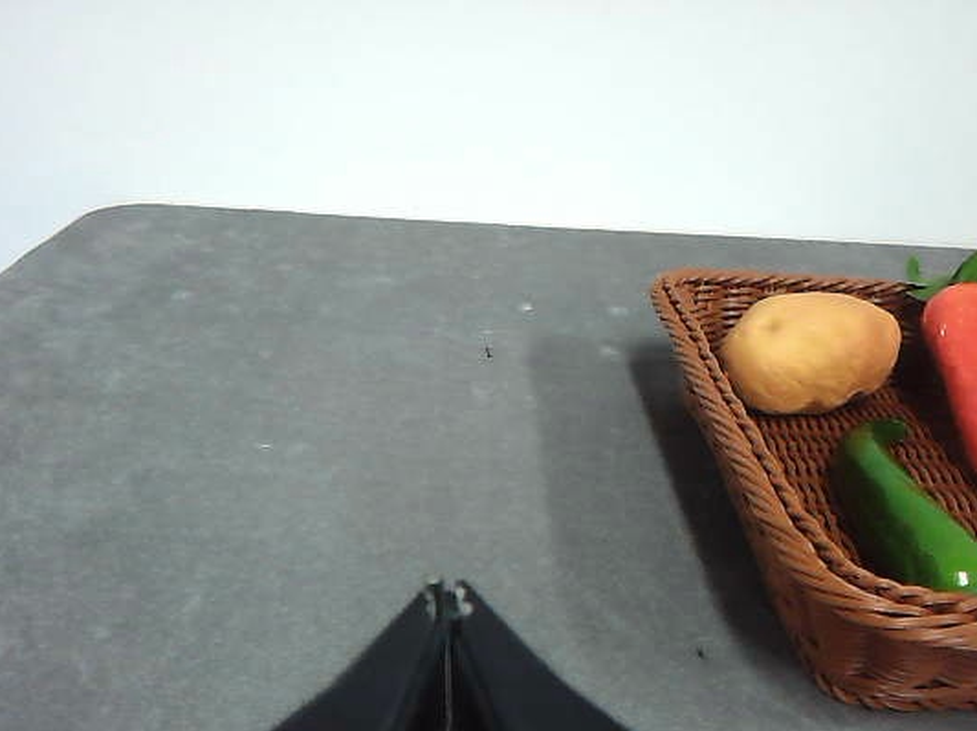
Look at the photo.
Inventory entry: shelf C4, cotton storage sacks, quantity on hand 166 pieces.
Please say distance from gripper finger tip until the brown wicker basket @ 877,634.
about 6.6 in

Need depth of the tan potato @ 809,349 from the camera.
about 16.0 in

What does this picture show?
A dark gripper points over a gray surface, with a brown wicker basket on the right holding a tan potato-like item, a green pepper and a red item that is partly out of view.

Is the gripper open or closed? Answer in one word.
Closed

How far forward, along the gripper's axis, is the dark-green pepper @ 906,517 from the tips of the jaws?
about 6.6 in

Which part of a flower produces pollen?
The anther, which is part of the stamen, produces pollen.

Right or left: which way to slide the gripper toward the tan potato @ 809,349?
right

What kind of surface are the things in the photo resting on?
They are on a mottled gray surface in front of a plain white background.

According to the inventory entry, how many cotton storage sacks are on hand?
There are 166 pieces on hand.

